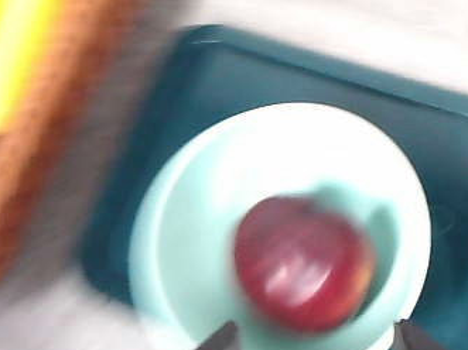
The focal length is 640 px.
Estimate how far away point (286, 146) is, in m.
0.296
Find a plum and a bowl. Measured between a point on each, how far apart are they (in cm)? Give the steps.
Plum: pixel (303, 261), depth ≈ 25.1 cm
Bowl: pixel (176, 233), depth ≈ 28.3 cm
Offset in the image plane ≈ 5.8 cm
Depth offset = 28.3 − 25.1 = 3.2 cm
Total distance = √(offset in the image plane² + depth offset²) = √(5.8² + 3.2²) = 6.6 cm
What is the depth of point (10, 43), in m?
0.317
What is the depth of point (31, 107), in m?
0.296
